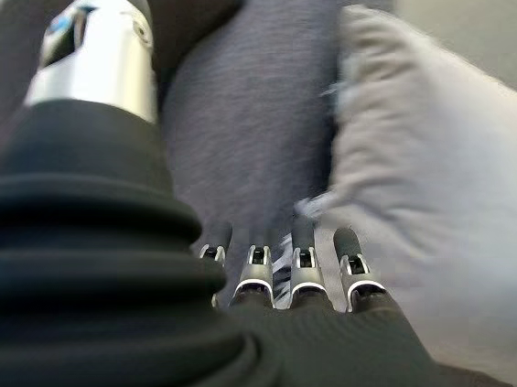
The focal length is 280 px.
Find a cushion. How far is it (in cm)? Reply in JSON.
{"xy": [458, 177], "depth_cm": 28.1}
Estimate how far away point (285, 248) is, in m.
0.351
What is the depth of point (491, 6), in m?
0.554
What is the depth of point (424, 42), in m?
0.307
